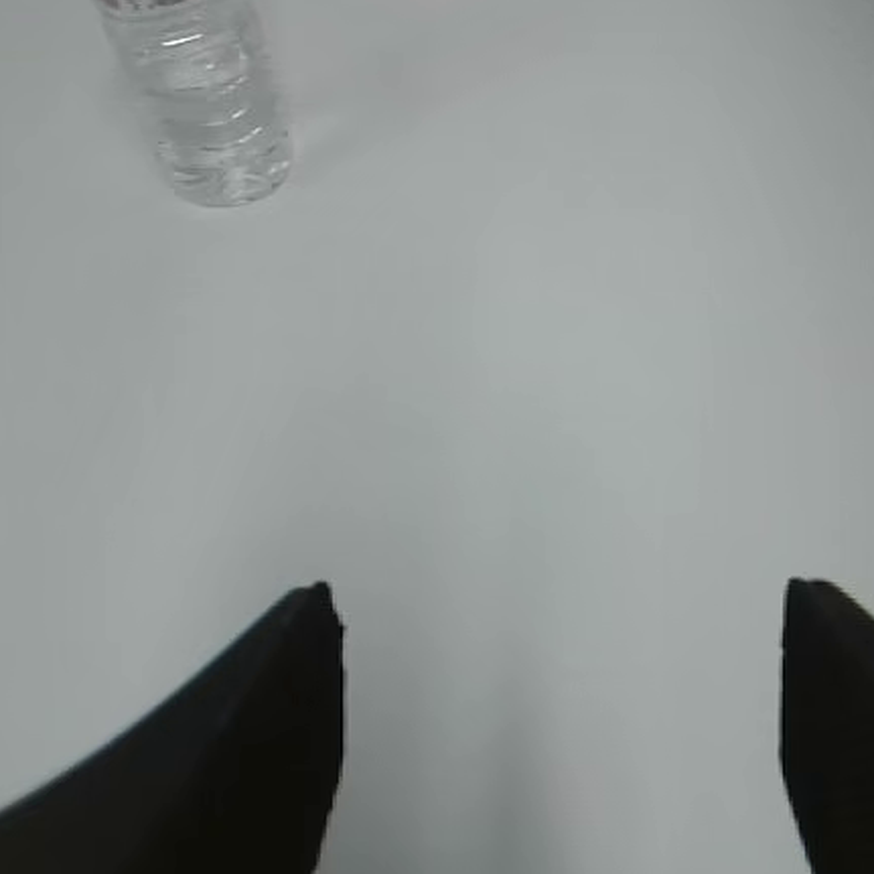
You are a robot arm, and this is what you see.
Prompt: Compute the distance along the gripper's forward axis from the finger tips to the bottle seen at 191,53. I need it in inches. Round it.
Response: 14

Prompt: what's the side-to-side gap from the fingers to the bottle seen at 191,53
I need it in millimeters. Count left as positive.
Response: +145

